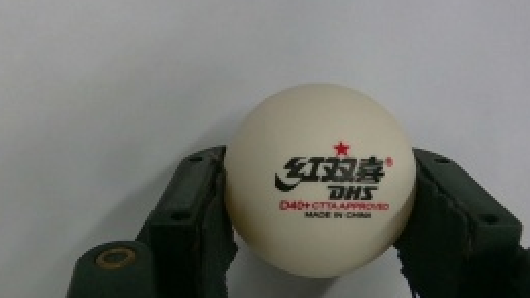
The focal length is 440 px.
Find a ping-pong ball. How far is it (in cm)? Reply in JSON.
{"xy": [319, 156], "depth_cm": 6.8}
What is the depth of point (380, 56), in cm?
14.0
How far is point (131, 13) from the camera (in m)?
0.14
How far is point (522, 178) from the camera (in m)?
0.13
